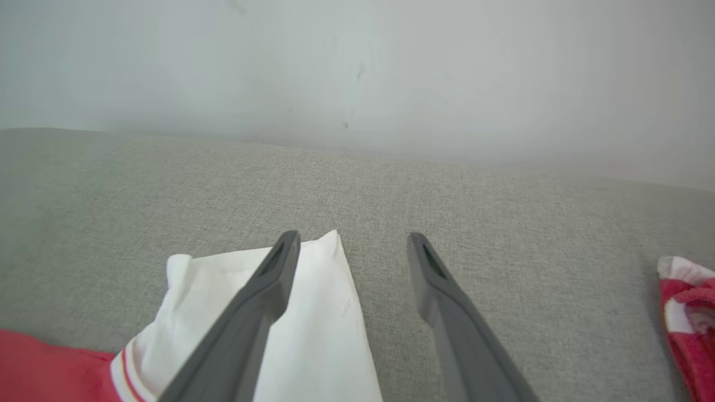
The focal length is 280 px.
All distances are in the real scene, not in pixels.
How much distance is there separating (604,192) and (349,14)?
323mm

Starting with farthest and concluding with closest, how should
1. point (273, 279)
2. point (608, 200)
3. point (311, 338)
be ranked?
point (608, 200) > point (311, 338) > point (273, 279)

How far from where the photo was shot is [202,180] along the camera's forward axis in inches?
10.67

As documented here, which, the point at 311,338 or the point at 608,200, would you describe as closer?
the point at 311,338

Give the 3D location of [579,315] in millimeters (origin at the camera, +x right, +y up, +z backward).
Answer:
(150, -76, -179)

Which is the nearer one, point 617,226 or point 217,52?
point 617,226

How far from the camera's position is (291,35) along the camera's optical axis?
0.340 metres

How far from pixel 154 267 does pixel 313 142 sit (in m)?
0.331

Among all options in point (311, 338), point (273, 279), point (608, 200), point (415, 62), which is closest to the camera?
point (273, 279)

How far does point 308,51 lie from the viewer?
355 mm

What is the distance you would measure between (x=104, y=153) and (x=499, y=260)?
431 millimetres

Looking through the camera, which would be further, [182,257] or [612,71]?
[612,71]

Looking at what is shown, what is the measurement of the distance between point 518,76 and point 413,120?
143 mm

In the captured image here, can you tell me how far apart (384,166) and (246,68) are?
26.6cm

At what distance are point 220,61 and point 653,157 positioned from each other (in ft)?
2.108

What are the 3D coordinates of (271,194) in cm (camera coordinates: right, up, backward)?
(-7.8, 0.6, -25.3)

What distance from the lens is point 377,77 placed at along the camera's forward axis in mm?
367

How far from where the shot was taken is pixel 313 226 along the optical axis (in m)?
0.227

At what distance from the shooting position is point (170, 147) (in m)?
0.313

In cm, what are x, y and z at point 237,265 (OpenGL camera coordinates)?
(-8.9, -4.8, -20.5)

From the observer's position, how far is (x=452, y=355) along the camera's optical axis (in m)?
0.065

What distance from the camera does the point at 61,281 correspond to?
0.204 m

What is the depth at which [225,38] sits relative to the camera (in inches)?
14.07
